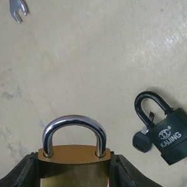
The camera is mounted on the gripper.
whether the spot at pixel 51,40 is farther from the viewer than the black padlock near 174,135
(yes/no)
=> yes
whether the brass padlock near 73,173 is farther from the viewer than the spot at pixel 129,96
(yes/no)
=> no
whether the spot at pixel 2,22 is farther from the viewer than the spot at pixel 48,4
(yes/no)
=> yes
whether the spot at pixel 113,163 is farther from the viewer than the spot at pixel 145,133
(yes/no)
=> no
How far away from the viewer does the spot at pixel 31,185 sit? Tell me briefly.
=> 0.104 meters.
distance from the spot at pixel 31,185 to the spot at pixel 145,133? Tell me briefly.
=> ~0.256 meters
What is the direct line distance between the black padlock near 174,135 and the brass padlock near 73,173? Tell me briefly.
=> Just about 0.203 meters.
